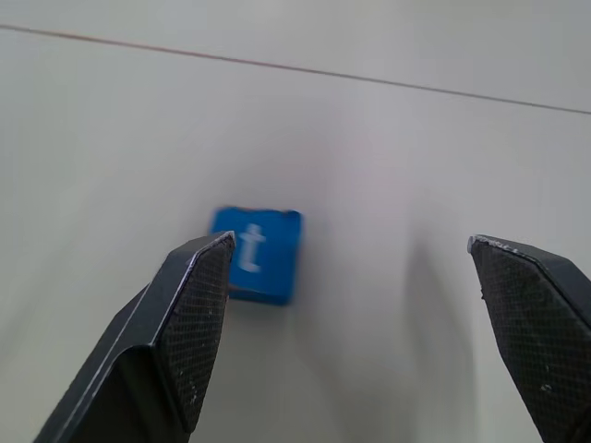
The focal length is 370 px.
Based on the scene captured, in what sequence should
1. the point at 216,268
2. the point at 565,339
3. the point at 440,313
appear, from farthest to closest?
the point at 440,313
the point at 216,268
the point at 565,339

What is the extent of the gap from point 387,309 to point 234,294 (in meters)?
0.047

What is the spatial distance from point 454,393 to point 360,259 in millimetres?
46

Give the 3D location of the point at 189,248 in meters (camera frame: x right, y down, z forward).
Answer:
(-0.022, 0.006, 0.078)

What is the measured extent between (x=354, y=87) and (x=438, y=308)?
4.29 inches

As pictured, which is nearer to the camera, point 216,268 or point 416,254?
point 216,268

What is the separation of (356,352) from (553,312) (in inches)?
2.10

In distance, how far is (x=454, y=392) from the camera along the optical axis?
98 millimetres

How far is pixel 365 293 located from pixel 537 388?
0.053m

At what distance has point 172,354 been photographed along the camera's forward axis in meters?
0.060

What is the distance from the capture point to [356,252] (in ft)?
0.400

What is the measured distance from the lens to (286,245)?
0.112m

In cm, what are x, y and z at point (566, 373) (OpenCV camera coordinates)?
(4.7, 2.6, 6.2)

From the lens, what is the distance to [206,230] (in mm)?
123

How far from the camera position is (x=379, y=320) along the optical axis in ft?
0.361

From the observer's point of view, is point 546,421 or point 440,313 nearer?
point 546,421

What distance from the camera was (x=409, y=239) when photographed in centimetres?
12.5

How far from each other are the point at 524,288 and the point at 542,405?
0.022 meters

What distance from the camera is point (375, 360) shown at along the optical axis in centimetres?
10.3

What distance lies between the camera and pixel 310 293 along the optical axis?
0.114m

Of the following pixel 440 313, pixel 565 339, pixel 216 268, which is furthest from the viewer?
pixel 440 313

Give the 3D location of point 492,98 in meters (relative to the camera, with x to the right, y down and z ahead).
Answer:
(0.095, -0.058, 0.170)

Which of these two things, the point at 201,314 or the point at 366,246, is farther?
the point at 366,246
